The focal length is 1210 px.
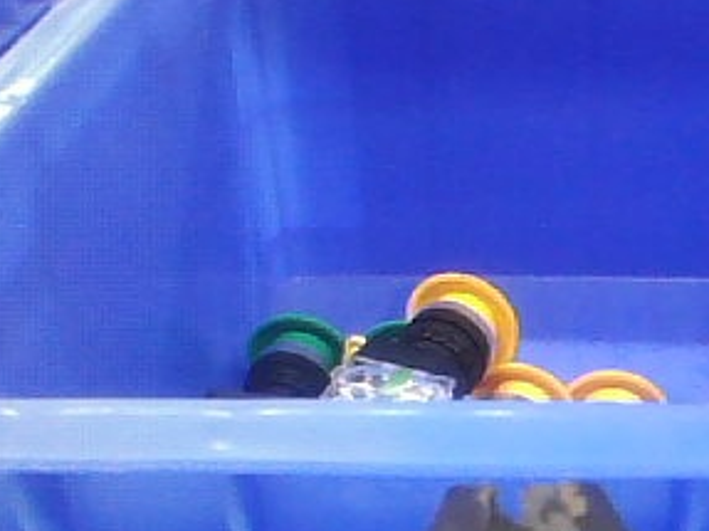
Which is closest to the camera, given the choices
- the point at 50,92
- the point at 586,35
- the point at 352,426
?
the point at 352,426

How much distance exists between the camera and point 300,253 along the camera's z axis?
1.626 feet

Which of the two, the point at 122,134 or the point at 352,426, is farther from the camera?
the point at 122,134

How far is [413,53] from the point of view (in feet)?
1.479

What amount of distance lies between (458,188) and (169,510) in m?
0.314

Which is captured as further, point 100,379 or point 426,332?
point 426,332

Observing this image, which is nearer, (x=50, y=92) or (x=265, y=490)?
(x=265, y=490)

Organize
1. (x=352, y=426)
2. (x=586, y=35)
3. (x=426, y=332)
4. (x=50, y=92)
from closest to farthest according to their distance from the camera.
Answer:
(x=352, y=426) → (x=50, y=92) → (x=426, y=332) → (x=586, y=35)

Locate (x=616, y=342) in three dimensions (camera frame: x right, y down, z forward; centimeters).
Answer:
(9.9, 2.9, 45.2)

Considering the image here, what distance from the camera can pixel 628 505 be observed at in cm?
16.9

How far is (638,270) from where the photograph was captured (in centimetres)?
48.6

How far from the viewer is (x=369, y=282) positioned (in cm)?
49.7

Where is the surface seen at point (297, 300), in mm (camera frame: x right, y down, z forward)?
(-22, 14, 490)

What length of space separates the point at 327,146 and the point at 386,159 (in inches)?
0.91

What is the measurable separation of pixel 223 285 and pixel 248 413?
26.2 cm

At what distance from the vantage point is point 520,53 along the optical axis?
44.6 centimetres

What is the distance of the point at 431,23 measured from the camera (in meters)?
0.444

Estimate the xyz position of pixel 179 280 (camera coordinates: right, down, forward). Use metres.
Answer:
(-0.053, 0.005, 0.383)

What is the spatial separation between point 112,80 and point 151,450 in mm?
183

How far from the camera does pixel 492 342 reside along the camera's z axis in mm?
379

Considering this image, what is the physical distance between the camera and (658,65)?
17.39 inches

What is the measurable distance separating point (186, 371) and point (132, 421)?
0.718 ft

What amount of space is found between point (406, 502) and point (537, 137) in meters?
0.308
